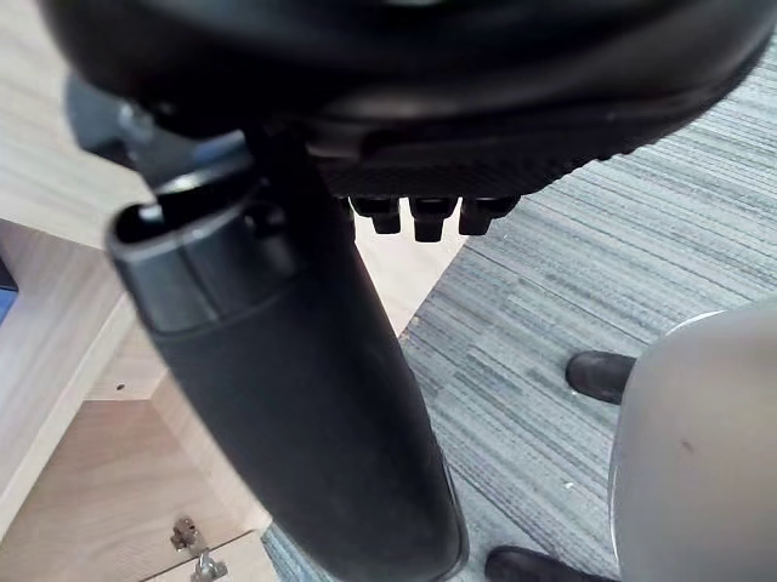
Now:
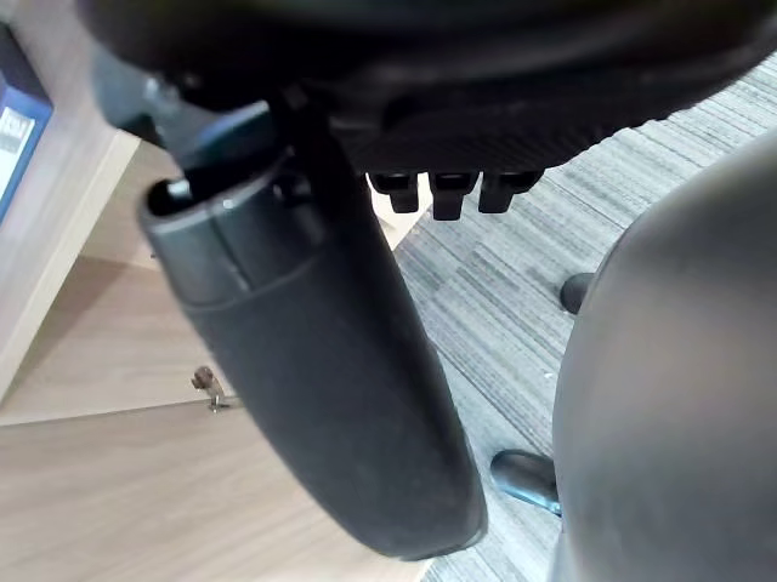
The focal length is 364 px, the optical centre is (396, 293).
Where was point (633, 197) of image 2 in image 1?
[616, 295]
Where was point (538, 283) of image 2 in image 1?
[540, 384]
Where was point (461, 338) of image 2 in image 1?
[470, 449]
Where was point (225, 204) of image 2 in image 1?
moved
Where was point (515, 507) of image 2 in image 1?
out of view
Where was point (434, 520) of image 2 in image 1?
on the gripper
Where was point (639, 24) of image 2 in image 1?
on the gripper
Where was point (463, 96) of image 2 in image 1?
on the gripper
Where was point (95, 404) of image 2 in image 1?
out of view
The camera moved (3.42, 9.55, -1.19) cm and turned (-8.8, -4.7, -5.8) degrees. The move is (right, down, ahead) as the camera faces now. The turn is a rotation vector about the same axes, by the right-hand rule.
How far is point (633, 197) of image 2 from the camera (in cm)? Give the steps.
In image 1: (616, 295)
Lens distortion: small
Without the rotation = (616, 295) rotated by (8.8, 4.7, 5.8) degrees = (662, 263)
Disparity in y = 263 - 197 = 66 px
Pixels from centre = 263 - 293 = -30 px
Depth = (focal length · move down - pixels from centre · move ahead) / disparity = (364 · 9.55 - (-30) · (-1.19)) / 66 = (3476.2 - 35.7) / 66 = 3440.5 / 66 = 52.1 cm
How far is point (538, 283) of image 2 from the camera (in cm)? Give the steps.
In image 1: (540, 384)
Lens distortion: small
Without the rotation = (540, 384) rotated by (8.8, 4.7, 5.8) degrees = (564, 344)
Disparity in y = 344 - 283 = 61 px
Pixels from centre = 344 - 293 = 51 px
Depth = (focal length · move down - pixels from centre · move ahead) / disparity = (364 · 9.55 - 51 · (-1.19)) / 61 = (3476.2 - (-60.69)) / 61 = 3536.89 / 61 = 58.0 cm
